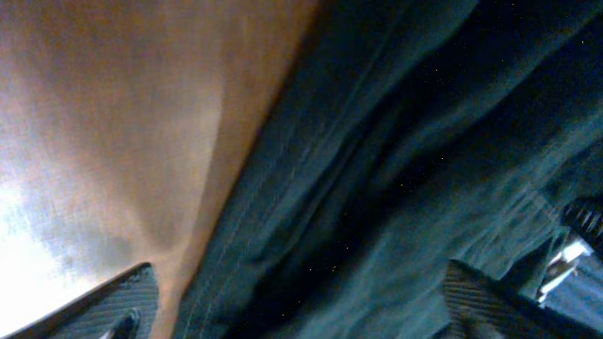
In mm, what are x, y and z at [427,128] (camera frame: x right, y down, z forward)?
(51, -17, 125)

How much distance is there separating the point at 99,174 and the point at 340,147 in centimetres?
7.4

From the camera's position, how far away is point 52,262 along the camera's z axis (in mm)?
87

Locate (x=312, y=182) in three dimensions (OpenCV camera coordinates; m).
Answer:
(0.004, 0.004, 0.113)

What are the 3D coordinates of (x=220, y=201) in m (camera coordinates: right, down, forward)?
(-0.028, 0.011, 0.103)

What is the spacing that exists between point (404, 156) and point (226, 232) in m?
0.078

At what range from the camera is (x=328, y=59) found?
0.090m

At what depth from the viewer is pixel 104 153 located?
0.077 m

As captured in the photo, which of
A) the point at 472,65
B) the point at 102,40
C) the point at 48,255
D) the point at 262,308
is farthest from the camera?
the point at 262,308

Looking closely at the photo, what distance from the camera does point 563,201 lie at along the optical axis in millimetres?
228

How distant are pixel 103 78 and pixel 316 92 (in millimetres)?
56

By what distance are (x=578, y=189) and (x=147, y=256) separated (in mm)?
283

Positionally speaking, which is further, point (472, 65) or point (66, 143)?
point (472, 65)

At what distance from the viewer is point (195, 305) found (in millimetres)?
124

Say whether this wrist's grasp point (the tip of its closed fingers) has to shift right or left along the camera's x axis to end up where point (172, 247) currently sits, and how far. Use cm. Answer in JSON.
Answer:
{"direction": "left", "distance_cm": 4.4}

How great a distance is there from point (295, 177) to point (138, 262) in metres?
0.059

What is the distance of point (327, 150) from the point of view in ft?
0.352

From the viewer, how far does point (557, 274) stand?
51.0cm

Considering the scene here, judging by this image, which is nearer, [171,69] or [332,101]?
[171,69]

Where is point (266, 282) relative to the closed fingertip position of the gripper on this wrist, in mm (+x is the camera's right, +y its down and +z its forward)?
(-16, 17, 43)

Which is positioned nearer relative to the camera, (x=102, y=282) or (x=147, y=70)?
(x=147, y=70)

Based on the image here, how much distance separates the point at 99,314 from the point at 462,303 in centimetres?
9.2

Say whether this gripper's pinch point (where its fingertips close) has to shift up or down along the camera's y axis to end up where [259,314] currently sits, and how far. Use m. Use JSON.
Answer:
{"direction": "down", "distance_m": 0.038}

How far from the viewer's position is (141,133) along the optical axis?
0.078 metres

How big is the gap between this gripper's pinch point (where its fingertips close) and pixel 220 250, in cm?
3.6

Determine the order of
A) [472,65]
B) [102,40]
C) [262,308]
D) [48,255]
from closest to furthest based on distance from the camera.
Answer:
[102,40] → [48,255] → [472,65] → [262,308]

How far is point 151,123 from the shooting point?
0.078m
